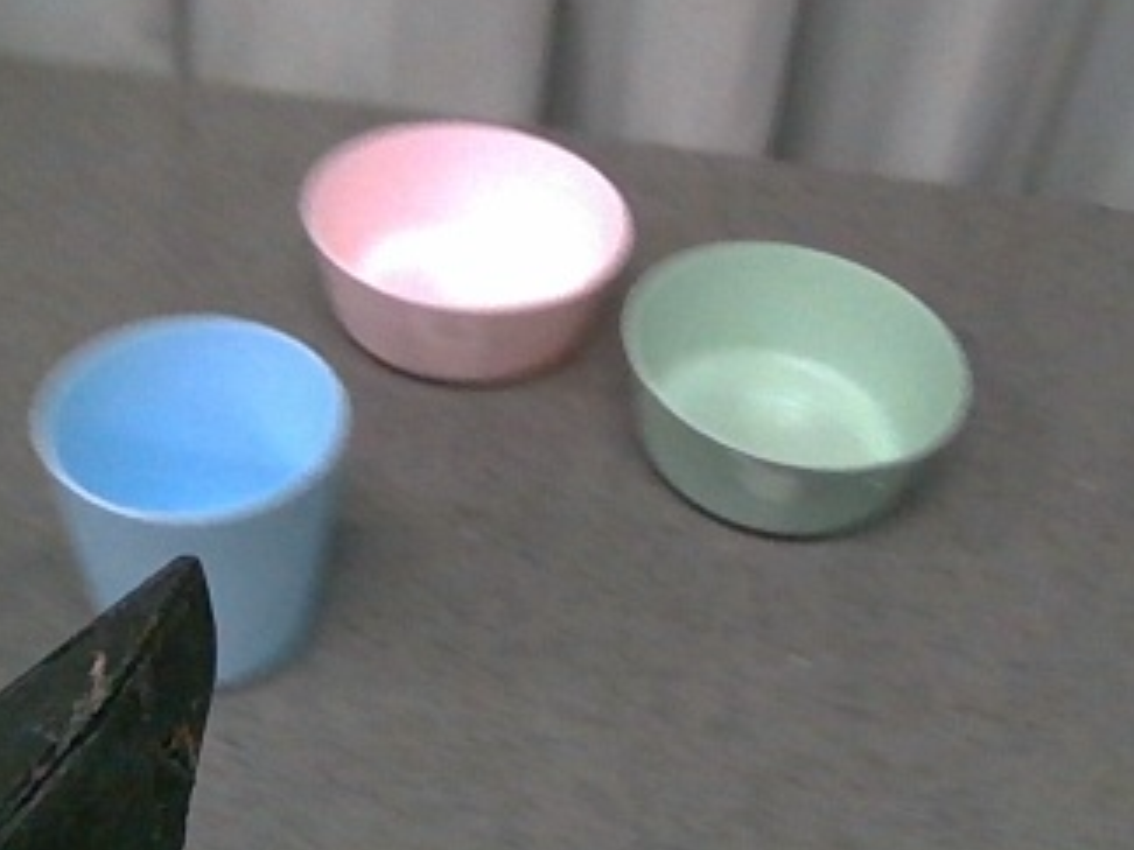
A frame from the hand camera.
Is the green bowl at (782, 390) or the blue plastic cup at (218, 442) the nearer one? blue plastic cup
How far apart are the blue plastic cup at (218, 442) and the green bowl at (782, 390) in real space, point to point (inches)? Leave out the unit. 8.6
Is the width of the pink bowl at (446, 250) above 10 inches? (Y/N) N.
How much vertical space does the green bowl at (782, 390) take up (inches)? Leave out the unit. 1.8
